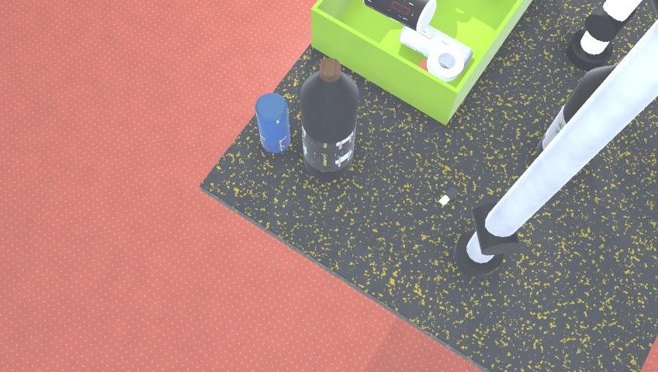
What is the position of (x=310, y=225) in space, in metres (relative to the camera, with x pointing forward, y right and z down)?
(1.217, -0.032, 0.068)

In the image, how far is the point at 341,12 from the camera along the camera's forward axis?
1364 mm

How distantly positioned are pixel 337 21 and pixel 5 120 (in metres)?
1.342

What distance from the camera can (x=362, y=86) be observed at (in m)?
1.320

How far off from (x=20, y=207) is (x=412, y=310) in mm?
1348

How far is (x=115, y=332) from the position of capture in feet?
6.210

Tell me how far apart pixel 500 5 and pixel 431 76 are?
12.11 inches

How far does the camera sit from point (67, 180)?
6.745 ft

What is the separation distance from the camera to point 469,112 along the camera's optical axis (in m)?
1.302

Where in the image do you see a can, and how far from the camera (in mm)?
(273,122), 1151 mm

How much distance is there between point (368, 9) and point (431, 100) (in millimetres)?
259

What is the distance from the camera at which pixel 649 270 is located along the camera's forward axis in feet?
3.913

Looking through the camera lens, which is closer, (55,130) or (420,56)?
(420,56)

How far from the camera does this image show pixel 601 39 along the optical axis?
1.248 meters

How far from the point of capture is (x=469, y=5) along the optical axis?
4.550ft

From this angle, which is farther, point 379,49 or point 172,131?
point 172,131

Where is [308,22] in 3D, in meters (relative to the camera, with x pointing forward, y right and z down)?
(2.268, -0.066, -0.528)

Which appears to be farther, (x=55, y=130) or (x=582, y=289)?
(x=55, y=130)
